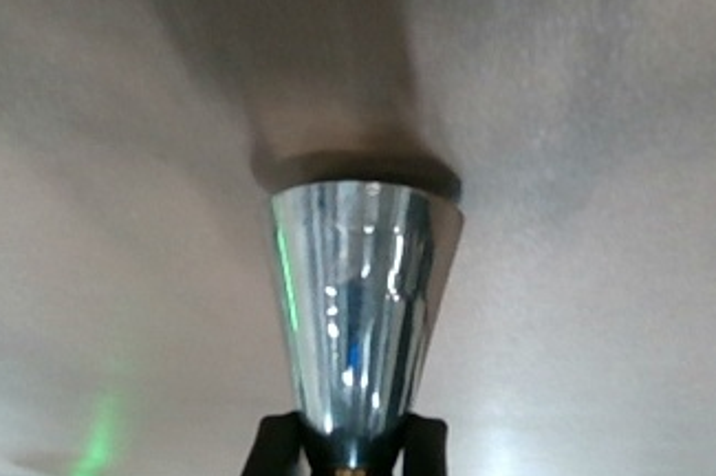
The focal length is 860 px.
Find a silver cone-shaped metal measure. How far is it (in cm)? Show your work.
Position in the image: (364, 250)
Edge pixels: (366, 181), (366, 466)
Span in the image = 466 − 181 = 285 px
Real span ≈ 4.7 cm
Depth = focal length × real span / span in the image = 860 × 4.7 / 285 = 14.2 cm
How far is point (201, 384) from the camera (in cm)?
36.3
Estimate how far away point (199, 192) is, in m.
0.17
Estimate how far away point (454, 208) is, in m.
0.15
